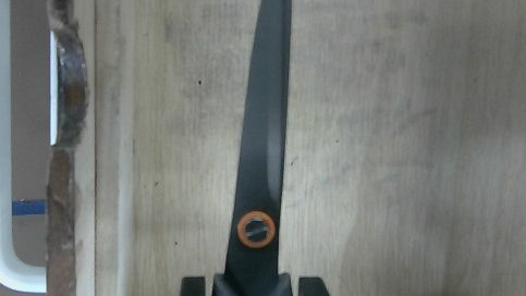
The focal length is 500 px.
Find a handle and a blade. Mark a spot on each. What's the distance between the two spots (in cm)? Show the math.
Handle: at (11, 272), depth ≈ 20.5 cm
Blade: at (251, 267), depth ≈ 14.3 cm
Difference in the image plane ≈ 9.4 cm
Depth difference = 20.5 - 14.3 = 6.2 cm
Straight-line distance = sqrt(difference in the image plane^2 + depth difference^2) = sqrt(9.4^2 + 6.2^2) = 11.3 cm
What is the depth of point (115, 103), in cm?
19.8
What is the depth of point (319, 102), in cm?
22.8
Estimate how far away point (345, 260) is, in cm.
23.3
